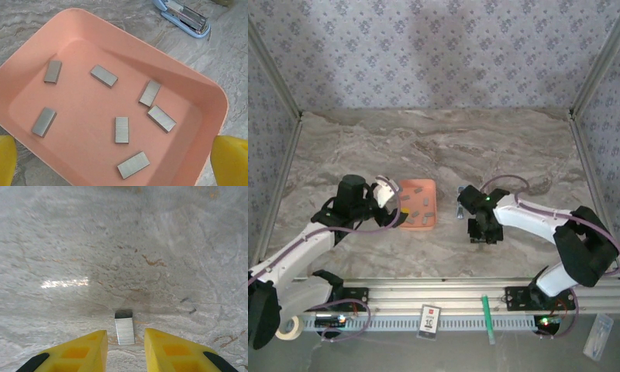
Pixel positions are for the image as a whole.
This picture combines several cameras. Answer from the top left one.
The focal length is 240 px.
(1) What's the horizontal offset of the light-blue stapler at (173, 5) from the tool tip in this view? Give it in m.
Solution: 0.072 m right.
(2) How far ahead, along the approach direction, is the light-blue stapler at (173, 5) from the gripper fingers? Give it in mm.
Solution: Around 214 mm forward.
